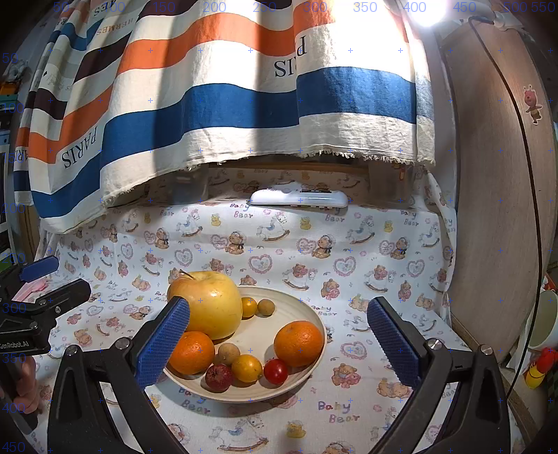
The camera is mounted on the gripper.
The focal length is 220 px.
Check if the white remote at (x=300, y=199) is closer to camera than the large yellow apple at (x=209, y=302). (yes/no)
No.
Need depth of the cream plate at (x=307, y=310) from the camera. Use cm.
About 26.4cm.
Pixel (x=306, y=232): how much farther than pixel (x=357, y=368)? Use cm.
About 12.1cm.
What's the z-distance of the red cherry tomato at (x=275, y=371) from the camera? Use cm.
About 16.7cm.
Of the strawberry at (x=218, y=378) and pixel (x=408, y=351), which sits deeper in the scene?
The strawberry at (x=218, y=378).
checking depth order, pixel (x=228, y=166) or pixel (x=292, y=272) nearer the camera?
Pixel (x=292, y=272).
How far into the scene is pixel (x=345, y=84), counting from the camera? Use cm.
About 19.5cm.
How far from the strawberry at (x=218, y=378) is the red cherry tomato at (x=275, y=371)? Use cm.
About 5.2cm.
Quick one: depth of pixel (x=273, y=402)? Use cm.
About 15.2cm.
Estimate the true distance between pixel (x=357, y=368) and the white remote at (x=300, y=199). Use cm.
About 22.7cm.
